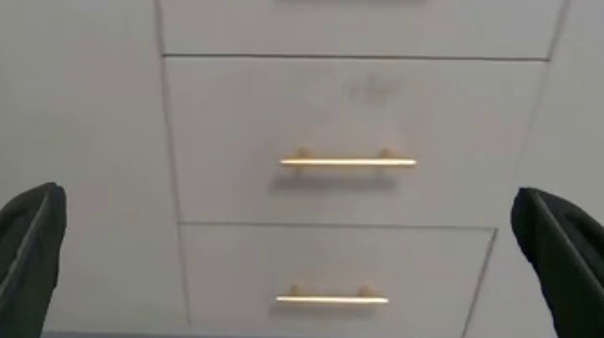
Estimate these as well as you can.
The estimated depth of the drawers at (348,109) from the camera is 63.2 centimeters.
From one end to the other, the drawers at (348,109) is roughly 38.2 centimeters.
